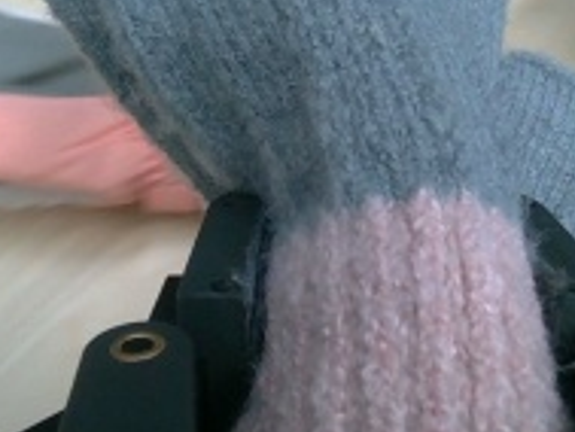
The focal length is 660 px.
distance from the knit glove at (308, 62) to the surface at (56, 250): 0.22 m
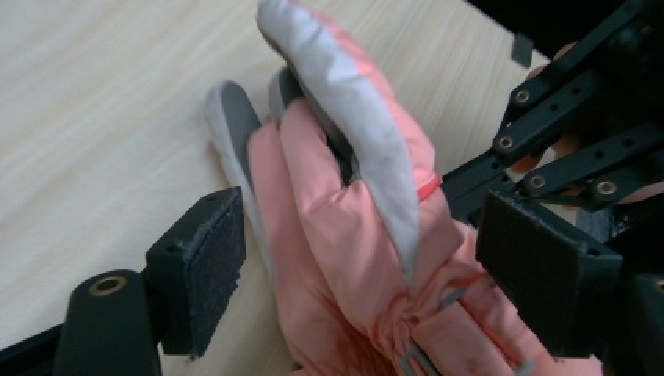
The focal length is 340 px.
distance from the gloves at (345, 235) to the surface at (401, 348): 0.04 m
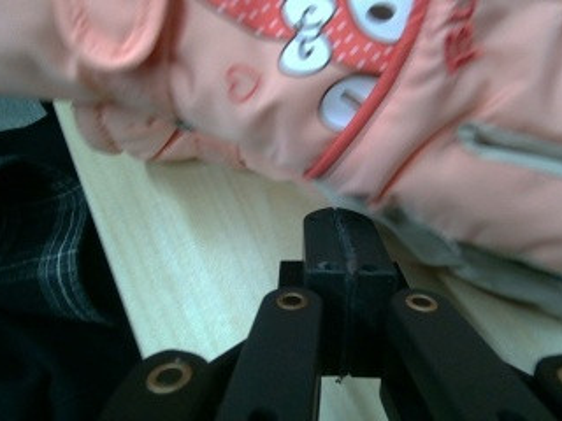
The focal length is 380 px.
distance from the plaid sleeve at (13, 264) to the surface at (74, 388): 0.08 m
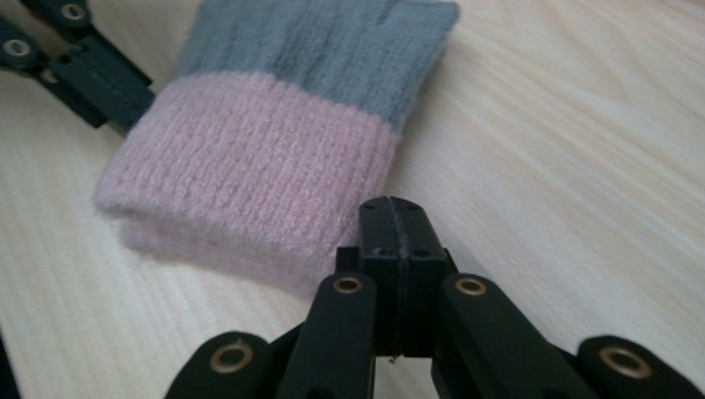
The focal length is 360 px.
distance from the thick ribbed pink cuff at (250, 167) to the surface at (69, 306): 0.09 m
